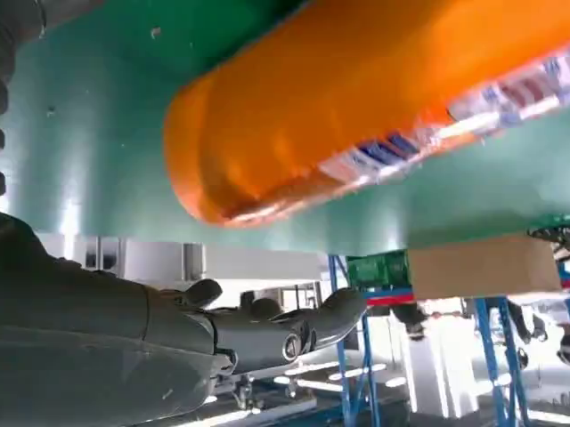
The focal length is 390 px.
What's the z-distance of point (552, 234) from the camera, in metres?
About 0.685 m.

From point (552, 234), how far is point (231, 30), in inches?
About 28.4 in.

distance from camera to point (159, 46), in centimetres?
About 17.2 cm.

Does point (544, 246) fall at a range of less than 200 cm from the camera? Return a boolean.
True

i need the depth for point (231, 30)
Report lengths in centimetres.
About 16.6 cm.

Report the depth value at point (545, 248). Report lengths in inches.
About 28.3 in.

